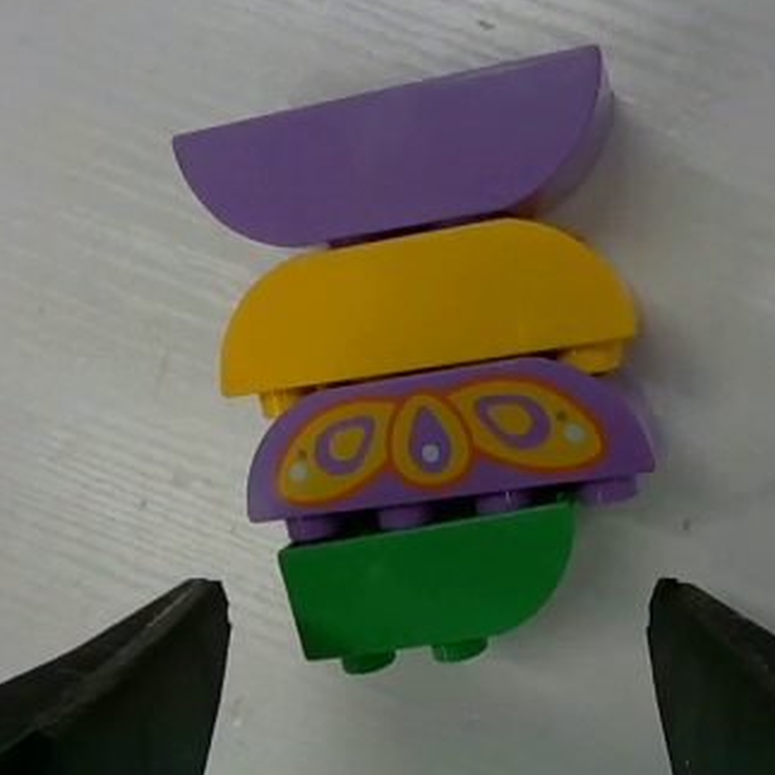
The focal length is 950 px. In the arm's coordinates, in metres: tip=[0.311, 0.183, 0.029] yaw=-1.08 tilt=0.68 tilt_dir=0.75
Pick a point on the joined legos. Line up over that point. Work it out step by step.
Joined legos: at (421, 437)
Spot straight below the gripper: (433, 601)
Error right in the image ≈ -0.001 m
Error up in the image ≈ 0.026 m
Image right, in the arm's axes = (cos(yaw), sin(yaw)) = (cos(-1.08), sin(-1.08)) = (0.471, -0.882)
Image up, in the arm's axes = (-sin(yaw), cos(yaw)) = (0.882, 0.471)
Move = error right × image right + error up × image up = -0.001 × (0.471, -0.882) + 0.026 × (0.882, 0.471) = (0.022, 0.013) m
Target = tip + move = (0.311, 0.183) + (0.022, 0.013) = (0.333, 0.196) m
Distance to move = √(0.022² + 0.013²) = 0.026 m
Lined up before the move (within 0.02 m)? 0.026 ≥ 0.02, so no
